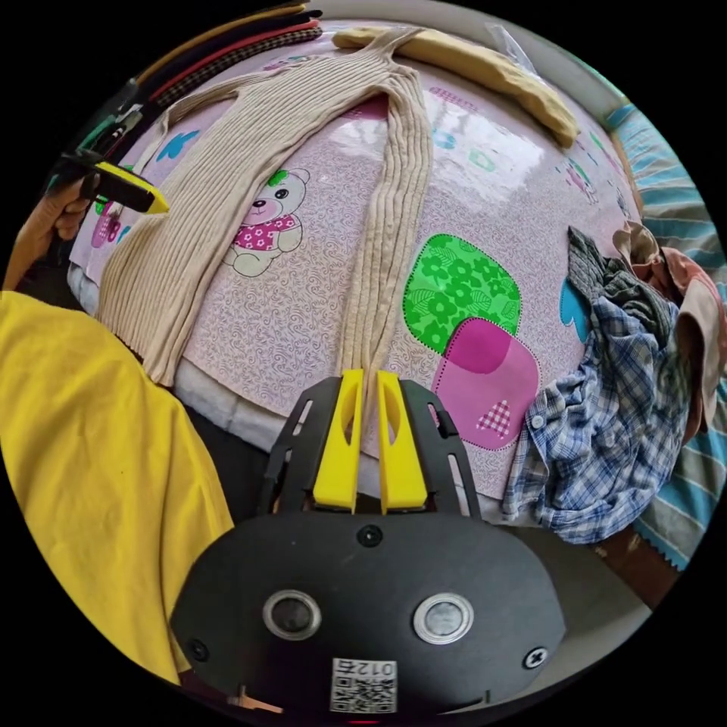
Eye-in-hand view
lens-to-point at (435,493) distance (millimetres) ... 60
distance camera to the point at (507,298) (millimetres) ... 177
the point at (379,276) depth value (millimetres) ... 164
